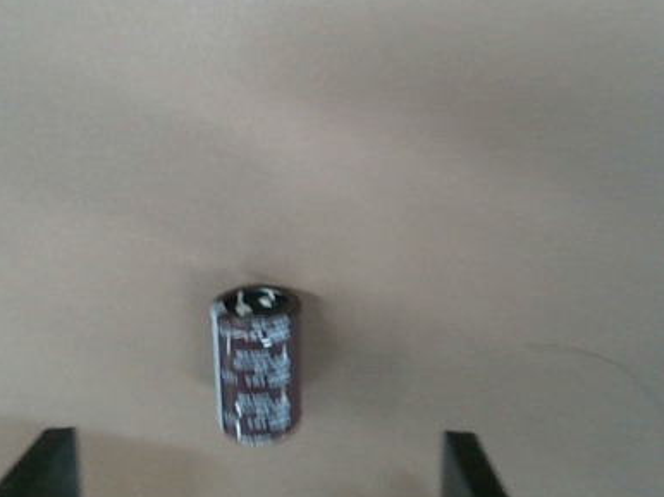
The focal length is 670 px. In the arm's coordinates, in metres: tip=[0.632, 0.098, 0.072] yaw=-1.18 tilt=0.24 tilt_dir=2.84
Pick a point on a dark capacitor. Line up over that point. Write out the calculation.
Dark capacitor: pixel (257, 363)
Going straight down, the gripper lands at: (300, 351)
Error right in the image: about -0.013 m
Error up in the image: about 0.000 m
Image right, in the arm's axes = (cos(yaw), sin(yaw)) = (cos(-1.18), sin(-1.18)) = (0.381, -0.925)
Image up, in the arm's axes = (-sin(yaw), cos(yaw)) = (0.925, 0.381)
Move = error right * image right + error up * image up = -0.013 * (0.381, -0.925) + 0.000 * (0.925, 0.381) = (-0.005, 0.012) m
New position = tip + move = (0.632, 0.098) + (-0.005, 0.012) = (0.627, 0.110) m
Length of the move = sqrt((-0.005)^2 + 0.012^2) = 0.013 m
Lined up before the move (within 0.02 m)? 0.013 < 0.02, so yes
